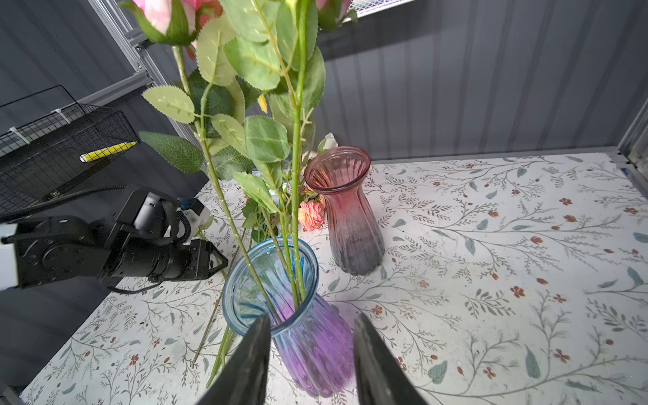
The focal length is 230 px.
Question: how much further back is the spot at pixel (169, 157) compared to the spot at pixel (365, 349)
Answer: 4.8 in

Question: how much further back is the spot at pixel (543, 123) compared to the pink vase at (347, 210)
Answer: 6.2 in

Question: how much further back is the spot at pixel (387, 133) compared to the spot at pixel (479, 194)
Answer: 6.0 in

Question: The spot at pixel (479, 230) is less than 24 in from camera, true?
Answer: yes

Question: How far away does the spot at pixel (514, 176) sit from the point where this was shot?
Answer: 19.2 in

